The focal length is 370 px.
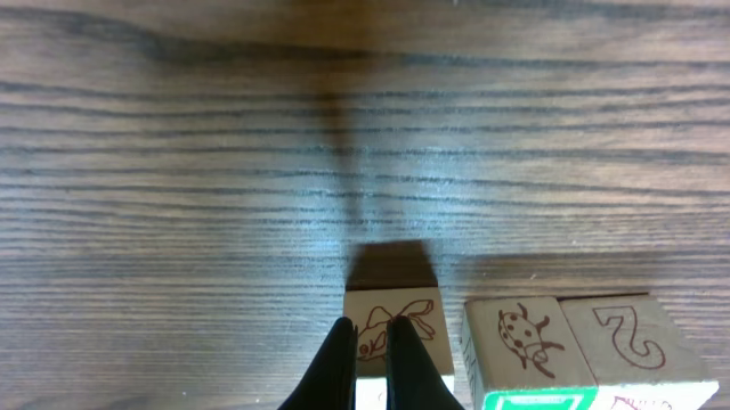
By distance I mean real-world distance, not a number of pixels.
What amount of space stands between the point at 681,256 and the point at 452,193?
7.5 cm

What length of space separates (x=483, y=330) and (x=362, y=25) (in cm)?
9.0

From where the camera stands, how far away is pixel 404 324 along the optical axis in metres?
0.087

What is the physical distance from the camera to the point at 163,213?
100 millimetres

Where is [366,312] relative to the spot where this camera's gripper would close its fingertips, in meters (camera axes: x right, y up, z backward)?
(0.001, 0.001, -0.018)

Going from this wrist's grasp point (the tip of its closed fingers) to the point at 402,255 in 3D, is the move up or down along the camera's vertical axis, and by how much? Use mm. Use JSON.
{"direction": "up", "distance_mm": 19}

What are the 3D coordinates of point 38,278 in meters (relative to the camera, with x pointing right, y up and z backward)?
(-0.105, -0.023, -0.117)

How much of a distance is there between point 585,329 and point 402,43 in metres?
0.098

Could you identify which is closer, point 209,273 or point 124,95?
point 124,95

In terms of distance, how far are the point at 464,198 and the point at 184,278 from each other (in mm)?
89

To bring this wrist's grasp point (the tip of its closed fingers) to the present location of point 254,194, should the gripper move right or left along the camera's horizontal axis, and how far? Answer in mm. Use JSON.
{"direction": "left", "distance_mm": 28}

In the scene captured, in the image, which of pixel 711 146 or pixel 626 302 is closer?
pixel 711 146

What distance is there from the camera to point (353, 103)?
0.080 m

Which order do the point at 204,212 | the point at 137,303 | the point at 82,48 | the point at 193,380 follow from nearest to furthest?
1. the point at 82,48
2. the point at 204,212
3. the point at 137,303
4. the point at 193,380

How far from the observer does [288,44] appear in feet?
0.239

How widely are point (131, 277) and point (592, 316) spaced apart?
0.477 feet

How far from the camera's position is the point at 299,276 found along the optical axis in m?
0.116

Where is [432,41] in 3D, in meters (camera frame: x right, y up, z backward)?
(0.013, 0.032, -0.072)

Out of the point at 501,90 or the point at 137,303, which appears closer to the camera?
the point at 501,90

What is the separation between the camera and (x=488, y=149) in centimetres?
8.7

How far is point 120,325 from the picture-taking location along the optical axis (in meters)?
0.133

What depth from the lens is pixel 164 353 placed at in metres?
0.145

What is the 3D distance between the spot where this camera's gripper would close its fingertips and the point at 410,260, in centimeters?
2.7

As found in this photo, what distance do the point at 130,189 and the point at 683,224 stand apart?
0.149 m

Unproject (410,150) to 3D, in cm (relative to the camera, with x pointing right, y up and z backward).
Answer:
(1.0, 1.3, -8.8)

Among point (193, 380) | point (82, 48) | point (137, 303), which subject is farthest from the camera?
point (193, 380)

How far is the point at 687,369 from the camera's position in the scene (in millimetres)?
101
